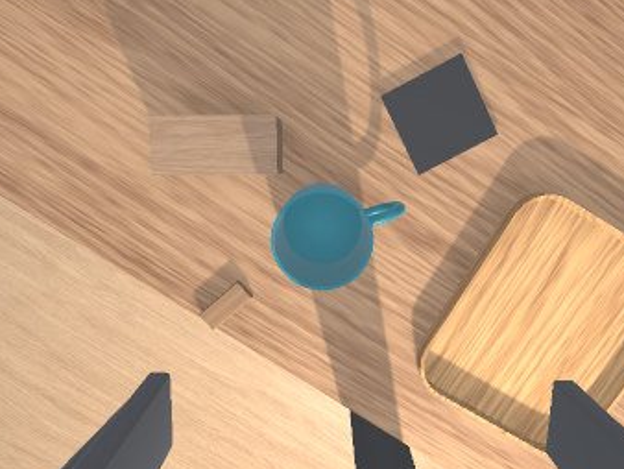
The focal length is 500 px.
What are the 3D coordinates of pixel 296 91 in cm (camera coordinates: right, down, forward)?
(-1.5, -14.2, 50.5)

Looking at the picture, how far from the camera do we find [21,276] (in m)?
1.376

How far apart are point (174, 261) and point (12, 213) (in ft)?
3.426

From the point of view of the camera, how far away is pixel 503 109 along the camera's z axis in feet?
1.648

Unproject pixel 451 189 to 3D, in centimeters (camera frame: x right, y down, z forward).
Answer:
(14.4, -4.6, 51.5)

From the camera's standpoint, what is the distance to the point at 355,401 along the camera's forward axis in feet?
1.815

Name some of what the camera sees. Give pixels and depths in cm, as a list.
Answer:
- tile [440, 115]: 49.8 cm
- tray [549, 318]: 53.0 cm
- block [216, 144]: 45.4 cm
- mug [327, 235]: 52.2 cm

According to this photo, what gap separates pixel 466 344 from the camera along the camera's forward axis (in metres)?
0.537

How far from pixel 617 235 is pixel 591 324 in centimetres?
10.0

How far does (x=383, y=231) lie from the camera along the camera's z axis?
20.62 inches

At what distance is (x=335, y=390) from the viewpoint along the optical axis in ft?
1.810

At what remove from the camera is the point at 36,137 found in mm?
518

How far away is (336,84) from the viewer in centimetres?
50.3
